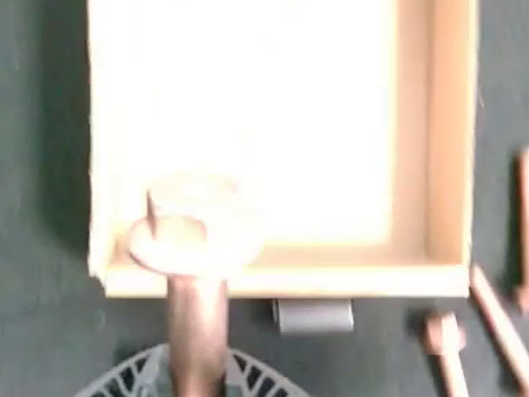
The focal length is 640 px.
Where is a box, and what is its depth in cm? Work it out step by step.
Position in the image: (307, 75)
Edge pixels: (92, 123), (473, 123)
Size in pixels = 473 - 92 = 381 px
Physical size ~ 15.4 cm
Depth = focal length * physical size / size in pixels = 640 * 15.4 / 381 = 25.9 cm
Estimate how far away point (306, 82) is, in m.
0.284
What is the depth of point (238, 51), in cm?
28.0
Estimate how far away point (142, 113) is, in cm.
27.7
